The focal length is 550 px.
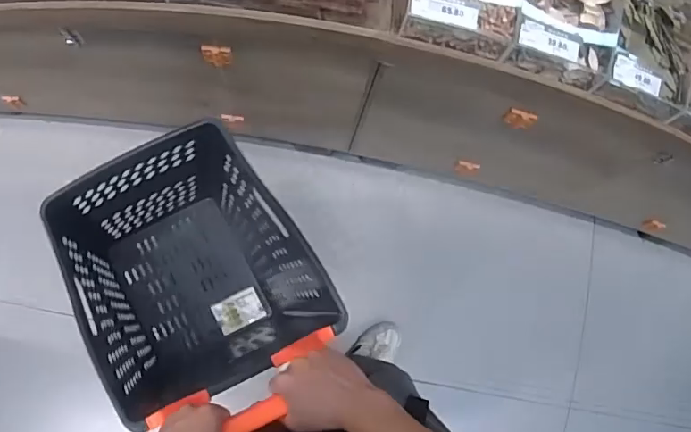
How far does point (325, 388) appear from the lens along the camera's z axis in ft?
1.803

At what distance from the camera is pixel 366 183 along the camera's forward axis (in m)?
1.526

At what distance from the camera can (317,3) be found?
2.616 feet

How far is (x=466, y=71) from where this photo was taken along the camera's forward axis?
908mm

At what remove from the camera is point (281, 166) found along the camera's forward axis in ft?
4.987

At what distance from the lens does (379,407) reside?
20.62 inches
